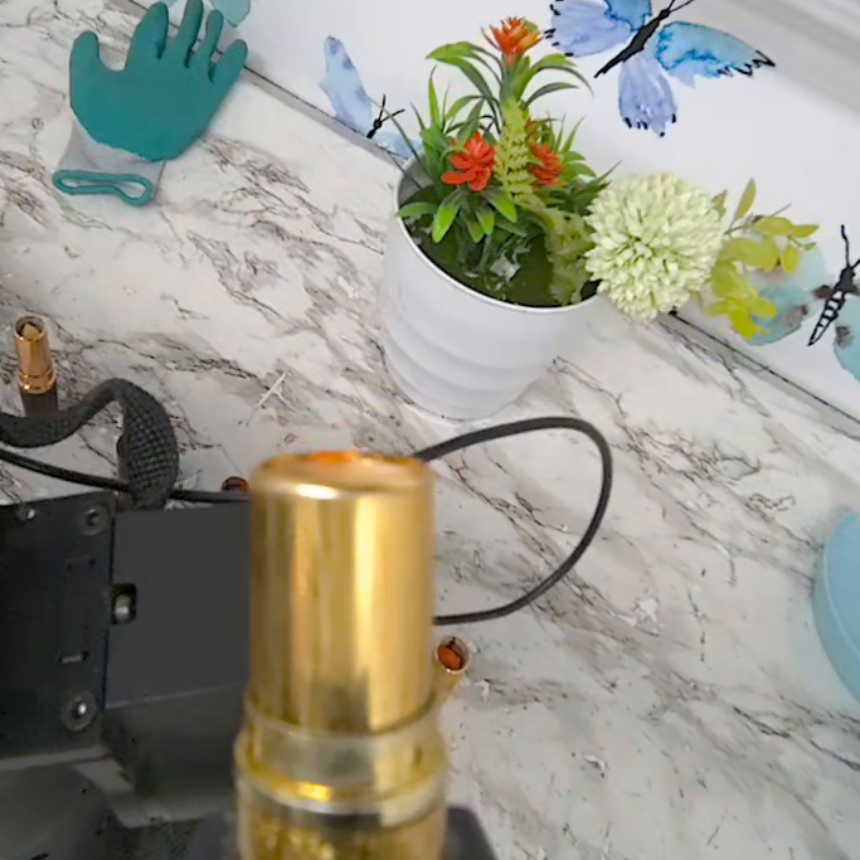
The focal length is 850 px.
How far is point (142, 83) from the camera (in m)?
0.645
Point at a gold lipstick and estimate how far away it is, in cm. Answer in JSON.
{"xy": [339, 753], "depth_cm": 7.1}
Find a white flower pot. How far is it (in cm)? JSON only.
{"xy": [474, 349], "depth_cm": 44.9}
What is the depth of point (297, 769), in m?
0.072
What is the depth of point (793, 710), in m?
0.444
